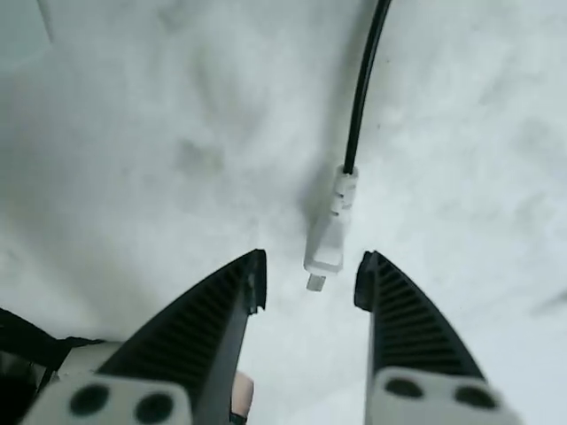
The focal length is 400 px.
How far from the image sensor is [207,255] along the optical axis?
0.18 meters

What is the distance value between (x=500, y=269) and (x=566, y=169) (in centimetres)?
4.8

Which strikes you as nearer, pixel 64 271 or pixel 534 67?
pixel 534 67

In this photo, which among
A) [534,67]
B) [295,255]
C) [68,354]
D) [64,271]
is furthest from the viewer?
[68,354]

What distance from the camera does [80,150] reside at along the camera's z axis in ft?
0.52

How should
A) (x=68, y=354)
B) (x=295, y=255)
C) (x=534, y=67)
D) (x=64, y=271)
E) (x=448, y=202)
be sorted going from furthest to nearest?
1. (x=68, y=354)
2. (x=64, y=271)
3. (x=295, y=255)
4. (x=448, y=202)
5. (x=534, y=67)

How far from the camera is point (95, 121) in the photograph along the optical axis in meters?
0.15

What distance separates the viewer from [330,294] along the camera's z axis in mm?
187

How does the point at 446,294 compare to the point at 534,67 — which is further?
the point at 446,294

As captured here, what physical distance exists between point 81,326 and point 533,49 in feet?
0.82

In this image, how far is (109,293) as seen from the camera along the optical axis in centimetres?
21.2

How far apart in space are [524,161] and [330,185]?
0.06 meters

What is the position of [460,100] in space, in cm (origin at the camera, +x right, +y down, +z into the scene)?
(5.6, -3.3, 12.4)

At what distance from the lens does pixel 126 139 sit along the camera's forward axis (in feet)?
0.50

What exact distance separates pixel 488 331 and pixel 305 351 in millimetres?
91

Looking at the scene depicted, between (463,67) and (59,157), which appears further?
(59,157)

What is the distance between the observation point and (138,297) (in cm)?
21.1

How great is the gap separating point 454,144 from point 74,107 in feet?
0.44

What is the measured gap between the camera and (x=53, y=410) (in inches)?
2.74

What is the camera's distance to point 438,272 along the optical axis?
0.17 m

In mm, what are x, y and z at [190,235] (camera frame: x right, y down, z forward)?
(-39, 12, 177)

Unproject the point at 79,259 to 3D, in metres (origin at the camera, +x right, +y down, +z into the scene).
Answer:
(-0.098, 0.026, 0.199)

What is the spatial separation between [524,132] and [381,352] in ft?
0.28
